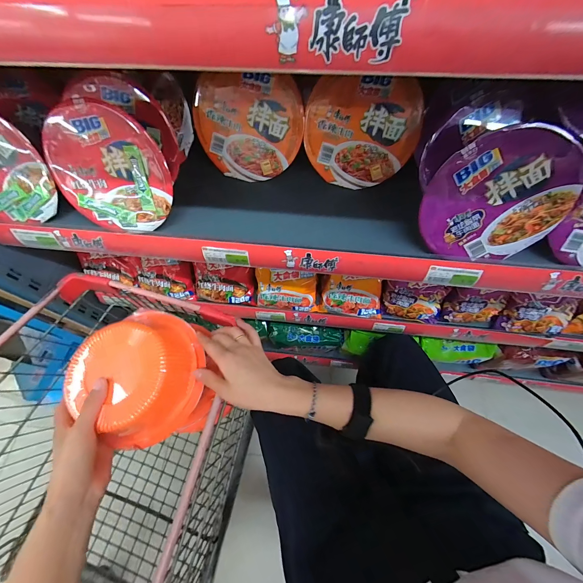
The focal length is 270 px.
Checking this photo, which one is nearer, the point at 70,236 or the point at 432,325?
the point at 70,236

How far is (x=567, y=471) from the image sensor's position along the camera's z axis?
0.236 m

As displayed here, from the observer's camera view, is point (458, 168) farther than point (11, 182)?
No

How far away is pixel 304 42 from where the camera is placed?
0.193 m

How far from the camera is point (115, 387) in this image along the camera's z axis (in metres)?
0.342

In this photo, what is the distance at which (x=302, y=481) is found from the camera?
45.4 centimetres

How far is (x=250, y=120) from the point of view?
1.481ft

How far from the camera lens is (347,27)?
7.28 inches

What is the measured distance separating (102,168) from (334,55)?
37.6 centimetres

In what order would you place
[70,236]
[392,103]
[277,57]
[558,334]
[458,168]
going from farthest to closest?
[558,334]
[70,236]
[392,103]
[458,168]
[277,57]

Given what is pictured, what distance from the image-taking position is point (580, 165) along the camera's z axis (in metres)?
0.321

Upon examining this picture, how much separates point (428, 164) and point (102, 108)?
46.0 centimetres

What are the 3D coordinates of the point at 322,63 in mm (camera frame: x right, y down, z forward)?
(22, -168, 201)

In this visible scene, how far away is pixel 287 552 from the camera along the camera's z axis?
44.1 centimetres

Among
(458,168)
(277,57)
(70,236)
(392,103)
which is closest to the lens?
(277,57)

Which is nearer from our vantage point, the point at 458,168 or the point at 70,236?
the point at 458,168

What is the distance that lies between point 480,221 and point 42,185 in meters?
0.658

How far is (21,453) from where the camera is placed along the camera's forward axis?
1.620 feet

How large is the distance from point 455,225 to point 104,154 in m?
0.513

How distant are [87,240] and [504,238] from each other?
668 mm

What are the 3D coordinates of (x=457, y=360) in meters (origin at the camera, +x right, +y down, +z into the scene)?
(0.498, 0.207, 0.819)

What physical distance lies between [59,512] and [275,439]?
29.8cm

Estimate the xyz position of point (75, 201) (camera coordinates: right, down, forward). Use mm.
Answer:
(-347, -144, 437)
